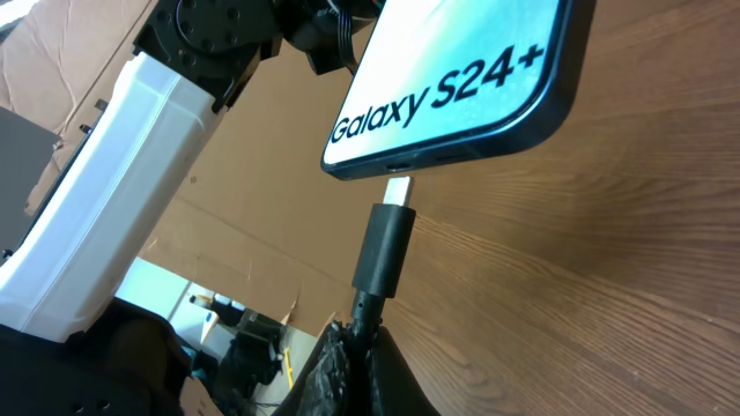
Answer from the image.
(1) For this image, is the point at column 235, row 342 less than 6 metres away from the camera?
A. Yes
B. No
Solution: A
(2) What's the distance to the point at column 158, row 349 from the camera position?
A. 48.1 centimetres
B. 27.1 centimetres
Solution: B
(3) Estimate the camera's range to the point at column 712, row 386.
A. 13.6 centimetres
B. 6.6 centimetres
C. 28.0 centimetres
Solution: C
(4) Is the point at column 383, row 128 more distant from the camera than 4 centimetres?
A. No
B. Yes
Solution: B
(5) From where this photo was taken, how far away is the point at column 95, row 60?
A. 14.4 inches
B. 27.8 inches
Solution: B
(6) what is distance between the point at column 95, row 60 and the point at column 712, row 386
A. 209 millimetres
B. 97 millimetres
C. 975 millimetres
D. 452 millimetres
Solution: C
